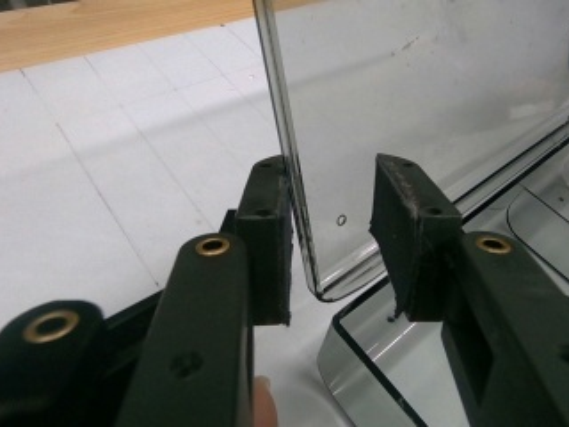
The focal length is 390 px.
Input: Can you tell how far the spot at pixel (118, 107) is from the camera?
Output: Roughly 20.7 cm.
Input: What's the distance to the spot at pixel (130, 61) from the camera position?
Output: Roughly 23.1 cm.
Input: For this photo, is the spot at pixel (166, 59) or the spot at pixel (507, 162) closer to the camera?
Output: The spot at pixel (507, 162).
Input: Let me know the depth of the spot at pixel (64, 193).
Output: Roughly 17.2 cm.
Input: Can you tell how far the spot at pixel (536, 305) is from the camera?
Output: Roughly 5.3 cm.
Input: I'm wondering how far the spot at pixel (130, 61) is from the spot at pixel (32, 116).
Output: Roughly 6.3 cm.
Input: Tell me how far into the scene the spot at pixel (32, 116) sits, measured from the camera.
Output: Roughly 19.6 cm.
